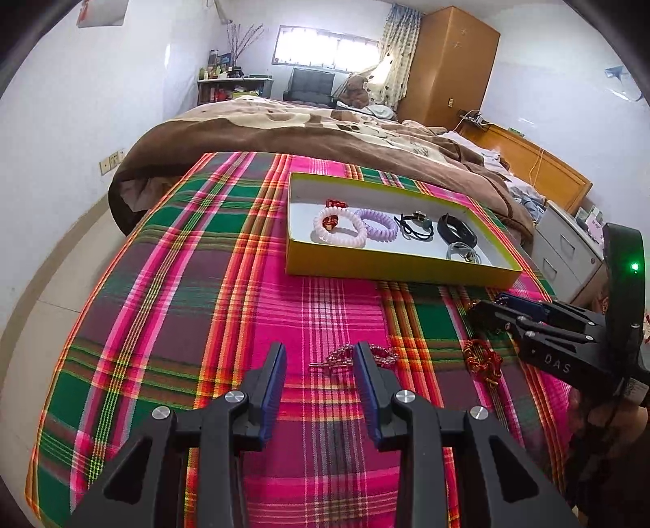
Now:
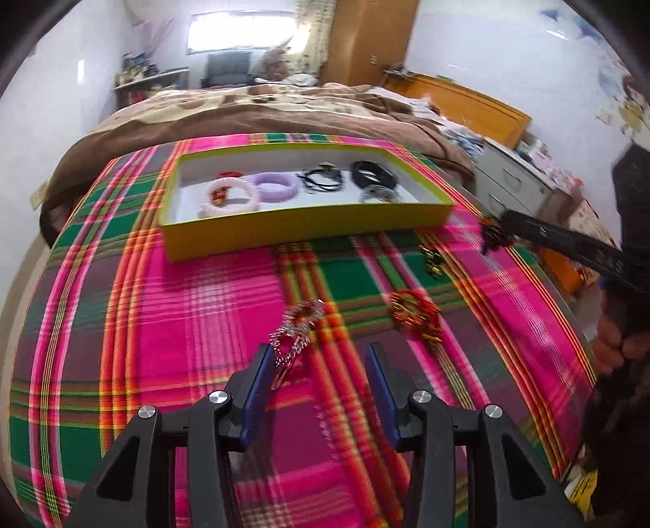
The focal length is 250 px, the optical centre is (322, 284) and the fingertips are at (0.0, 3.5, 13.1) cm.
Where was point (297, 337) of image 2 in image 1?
[396, 362]
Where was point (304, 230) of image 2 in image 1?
[404, 273]
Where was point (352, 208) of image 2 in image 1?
[443, 262]
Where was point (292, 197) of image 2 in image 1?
[392, 239]
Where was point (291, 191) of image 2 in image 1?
[392, 234]
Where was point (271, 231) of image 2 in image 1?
[378, 268]
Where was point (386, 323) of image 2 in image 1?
[461, 364]
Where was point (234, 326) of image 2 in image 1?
[345, 344]
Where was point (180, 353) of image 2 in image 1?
[295, 358]
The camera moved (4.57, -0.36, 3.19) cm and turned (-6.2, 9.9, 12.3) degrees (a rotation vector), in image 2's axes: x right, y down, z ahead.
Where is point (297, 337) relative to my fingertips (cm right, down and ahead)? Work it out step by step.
In image 1: (396, 362)
Lens distortion: too large to triangulate
Depth by eye ≈ 14.2 cm
Right of the camera = (x - centre x) × depth / focal length = (297 - 322) × 14.2 / 250 = -1.4 cm
Down from the camera = (y - centre y) × depth / focal length = (337 - 284) × 14.2 / 250 = 3.0 cm
From the fingertips = (right, down, depth) - fingertips = (-1.4, 3.0, 14.2) - (0.0, 3.5, 13.1) = (-1.4, -0.5, 1.1) cm
Is that point where the fingertips would close? maybe
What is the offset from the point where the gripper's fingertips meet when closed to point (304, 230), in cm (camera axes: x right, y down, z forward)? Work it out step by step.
In image 1: (404, 273)
Lens distortion: too large to triangulate
Depth by eye ≈ 19.0 cm
Right of the camera = (x - centre x) × depth / focal length = (304 - 322) × 19.0 / 250 = -1.4 cm
Down from the camera = (y - centre y) × depth / focal length = (230 - 284) × 19.0 / 250 = -4.1 cm
From the fingertips = (right, down, depth) - fingertips = (-1.4, -4.1, 19.0) - (0.0, 3.5, 13.1) = (-1.4, -7.6, 5.9) cm
Is that point where the fingertips would close? no
